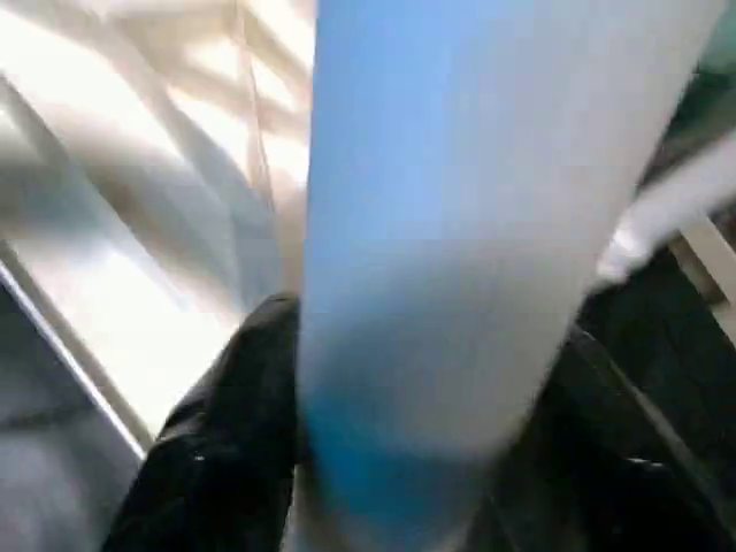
Input: Can you measure the spot at (383,375) to the tube seen at (461,230)? Tell me briefly.
Output: Straight line: 2.4 centimetres.
Input: How far off is the tube seen at (461,230) from whoever took this picture? Tell me briefly.
Output: About 5.1 centimetres from the camera.
Input: i need the depth for the spot at (51,231)
Tell me briefly.
Output: 20.7 centimetres from the camera.
Input: camera distance: the spot at (232,255) less than the spot at (253,73)?
Output: Yes
Input: What distance is the spot at (470,201) from the camera at? Answer in a sentence.
Output: It's roughly 5.0 centimetres from the lens.
Input: The spot at (288,277) from the spot at (253,73), distance? Tell me briefly.
Output: About 16.4 centimetres, straight-line.
Input: Estimate depth: the spot at (383,375). Answer in a sentence.
Output: I'd say 6.3 centimetres.
Input: How far is the spot at (51,231) located from the spot at (194,124)? Tell me briefly.
Output: ~11.3 centimetres
